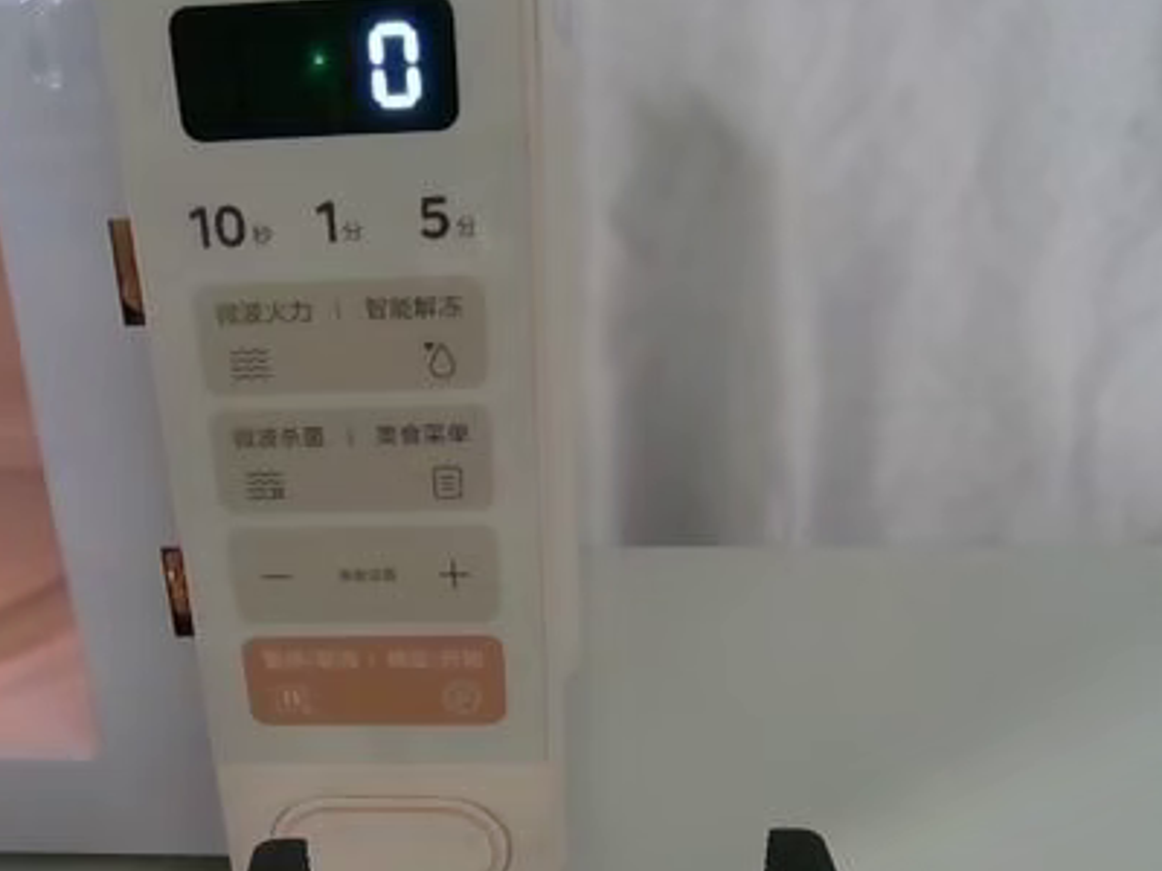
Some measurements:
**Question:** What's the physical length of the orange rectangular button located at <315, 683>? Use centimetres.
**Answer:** roughly 5.8 centimetres

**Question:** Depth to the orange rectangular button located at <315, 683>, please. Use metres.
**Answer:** roughly 0.259 metres

